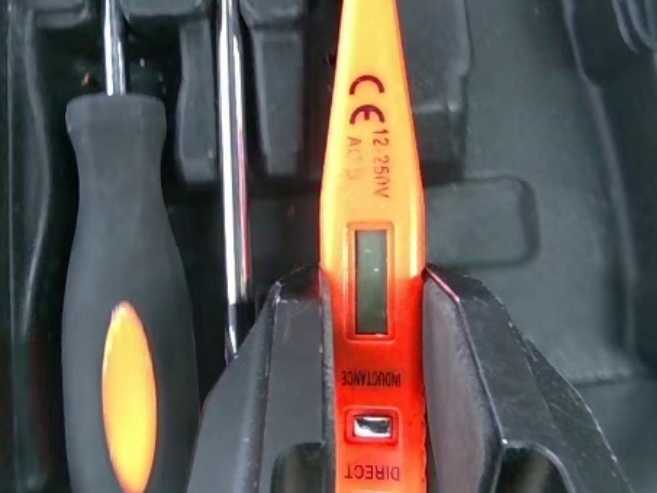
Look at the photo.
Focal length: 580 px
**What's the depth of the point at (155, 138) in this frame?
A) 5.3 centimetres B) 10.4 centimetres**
B

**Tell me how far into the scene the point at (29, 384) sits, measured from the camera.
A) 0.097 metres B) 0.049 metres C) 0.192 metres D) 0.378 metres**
A

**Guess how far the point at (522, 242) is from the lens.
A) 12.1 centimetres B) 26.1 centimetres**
A

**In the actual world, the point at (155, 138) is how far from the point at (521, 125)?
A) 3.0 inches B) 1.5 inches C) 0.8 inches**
A

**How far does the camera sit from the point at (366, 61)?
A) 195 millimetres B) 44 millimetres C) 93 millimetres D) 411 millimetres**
C

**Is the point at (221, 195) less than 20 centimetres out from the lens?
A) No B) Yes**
B

